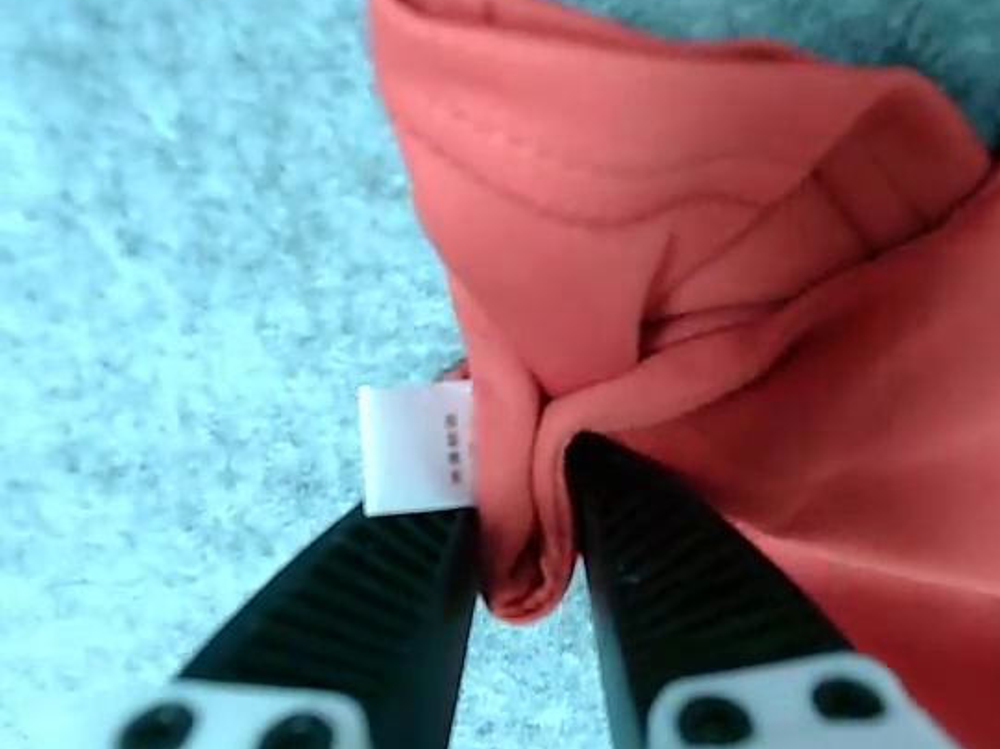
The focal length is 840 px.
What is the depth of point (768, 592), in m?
0.091
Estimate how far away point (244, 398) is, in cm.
14.1
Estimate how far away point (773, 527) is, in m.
0.136
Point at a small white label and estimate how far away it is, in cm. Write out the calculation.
Location: (416, 448)
Endpoints: (414, 385), (421, 512)
Apparent size = sqrt((421 - 414)**2 + (512 - 385)**2) = 127 px
True size ~ 1.7 cm
Distance from the camera = focal length * true size / apparent size = 840 * 1.7 / 127 = 11.2 cm
